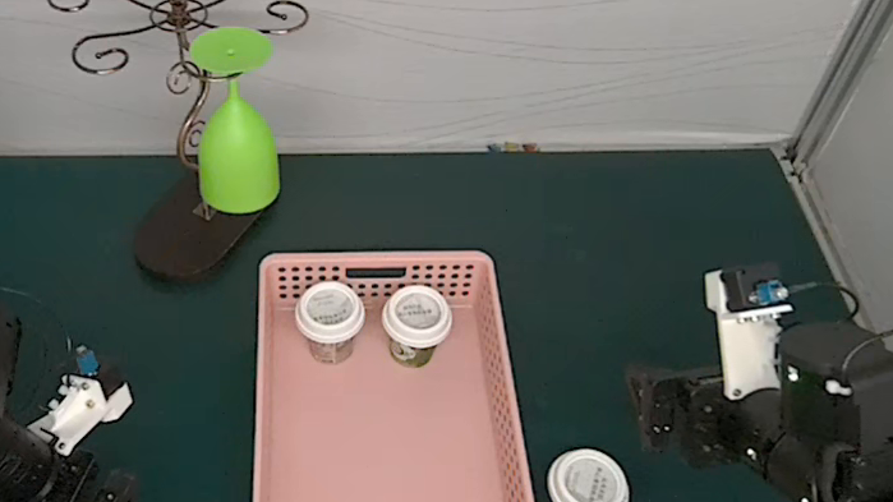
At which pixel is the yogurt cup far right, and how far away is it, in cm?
(417, 317), 99.7 cm
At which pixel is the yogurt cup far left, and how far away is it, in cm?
(331, 313), 99.2 cm
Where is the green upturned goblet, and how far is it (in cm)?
(233, 178), 93.1 cm
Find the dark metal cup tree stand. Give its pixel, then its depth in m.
(185, 238), 1.125 m
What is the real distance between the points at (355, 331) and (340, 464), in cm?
13.6
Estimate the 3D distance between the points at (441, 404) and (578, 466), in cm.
16.6
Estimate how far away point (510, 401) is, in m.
0.911
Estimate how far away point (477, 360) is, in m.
1.033
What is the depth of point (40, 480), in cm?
70.8
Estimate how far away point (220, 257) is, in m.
1.107
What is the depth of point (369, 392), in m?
1.011
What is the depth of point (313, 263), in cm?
102.6
